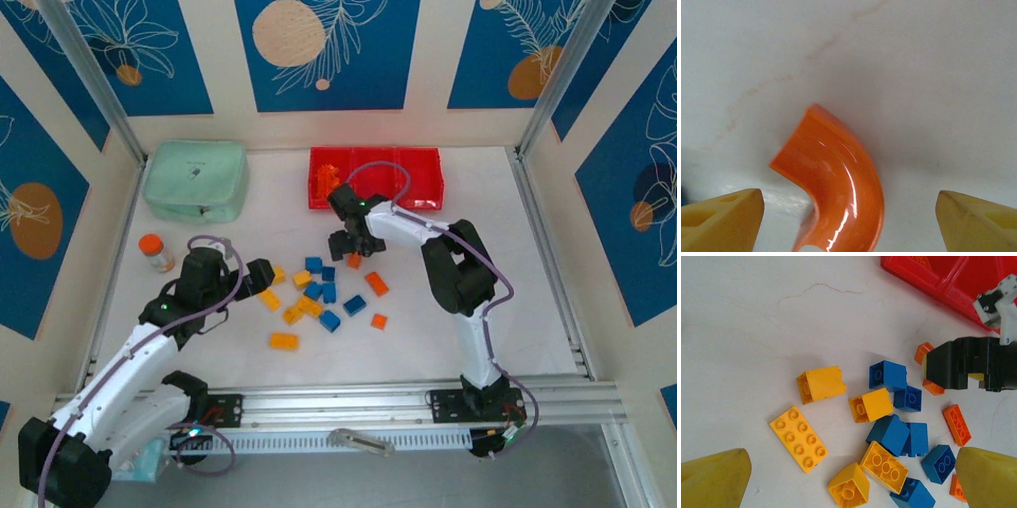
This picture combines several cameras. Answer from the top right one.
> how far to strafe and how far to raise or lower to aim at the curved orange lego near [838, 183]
0.6 centimeters to the left / 0.6 centimeters up
